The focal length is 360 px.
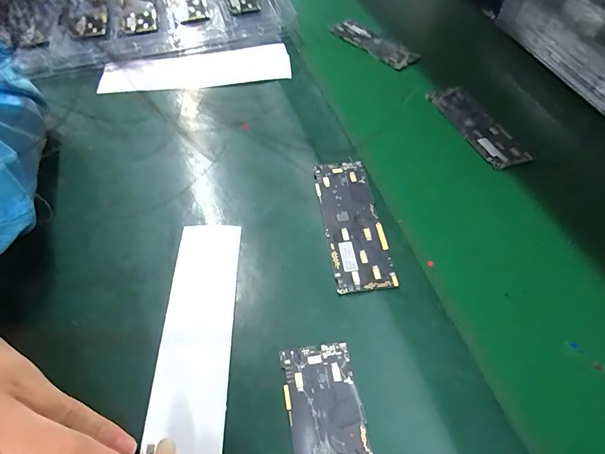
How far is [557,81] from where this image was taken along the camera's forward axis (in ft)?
1.435

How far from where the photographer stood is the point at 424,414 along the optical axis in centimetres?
20.9

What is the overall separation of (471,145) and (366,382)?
0.861ft

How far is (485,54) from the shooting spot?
52.5 cm

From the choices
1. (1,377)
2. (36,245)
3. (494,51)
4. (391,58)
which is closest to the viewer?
(1,377)

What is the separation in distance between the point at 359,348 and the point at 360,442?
0.176 ft

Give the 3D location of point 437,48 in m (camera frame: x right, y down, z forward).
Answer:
(0.211, -0.279, 0.577)

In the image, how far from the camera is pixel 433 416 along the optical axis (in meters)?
0.208

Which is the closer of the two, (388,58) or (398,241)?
(398,241)

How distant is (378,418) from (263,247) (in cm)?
14.0

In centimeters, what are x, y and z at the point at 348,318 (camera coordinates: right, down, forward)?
(3.1, 6.3, 24.4)

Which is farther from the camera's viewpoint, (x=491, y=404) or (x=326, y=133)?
(x=326, y=133)

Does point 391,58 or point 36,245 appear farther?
point 391,58

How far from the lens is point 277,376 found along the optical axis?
8.75 inches

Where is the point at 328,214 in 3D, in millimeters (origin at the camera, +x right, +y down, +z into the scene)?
(21, -10, 295)

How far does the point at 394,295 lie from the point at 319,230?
0.249 ft

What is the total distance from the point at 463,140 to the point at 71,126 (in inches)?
15.62

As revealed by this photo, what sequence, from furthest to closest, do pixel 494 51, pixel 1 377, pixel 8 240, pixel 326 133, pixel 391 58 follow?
pixel 494 51, pixel 391 58, pixel 326 133, pixel 8 240, pixel 1 377

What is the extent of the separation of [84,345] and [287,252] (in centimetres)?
15.1

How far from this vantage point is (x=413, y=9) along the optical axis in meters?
0.664

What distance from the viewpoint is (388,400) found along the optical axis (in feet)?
0.703

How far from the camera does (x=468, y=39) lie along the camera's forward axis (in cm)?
55.2

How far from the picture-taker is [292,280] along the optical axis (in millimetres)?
263
